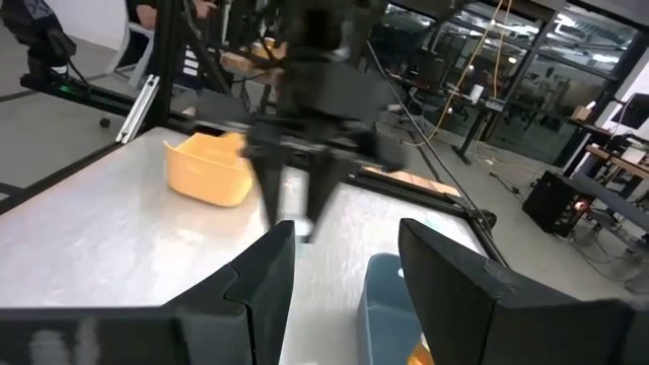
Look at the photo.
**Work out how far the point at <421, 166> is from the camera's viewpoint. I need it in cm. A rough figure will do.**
Along the camera's viewing axis, the point at <421, 166> is 354 centimetres out.

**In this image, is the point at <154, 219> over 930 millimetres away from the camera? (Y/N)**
N

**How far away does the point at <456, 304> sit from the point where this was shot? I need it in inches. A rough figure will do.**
Along the camera's viewing axis, the point at <456, 304> is 3 inches out.

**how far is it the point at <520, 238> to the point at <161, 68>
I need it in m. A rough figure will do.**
The point at <520, 238> and the point at <161, 68> sit about 2.96 metres from each other.

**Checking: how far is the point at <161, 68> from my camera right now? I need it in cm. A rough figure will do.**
The point at <161, 68> lies at roughly 64 centimetres from the camera.

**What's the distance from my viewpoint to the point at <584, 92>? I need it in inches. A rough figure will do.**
From the lens, the point at <584, 92> is about 167 inches away.

